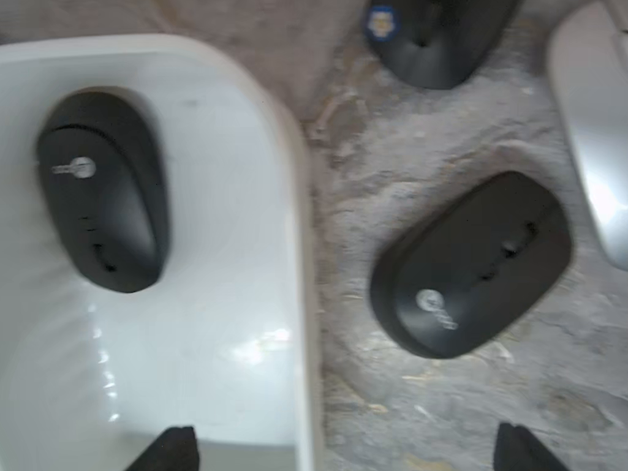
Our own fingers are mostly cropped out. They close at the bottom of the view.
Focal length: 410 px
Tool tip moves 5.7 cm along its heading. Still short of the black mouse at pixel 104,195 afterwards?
Yep
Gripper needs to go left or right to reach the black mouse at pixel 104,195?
Left
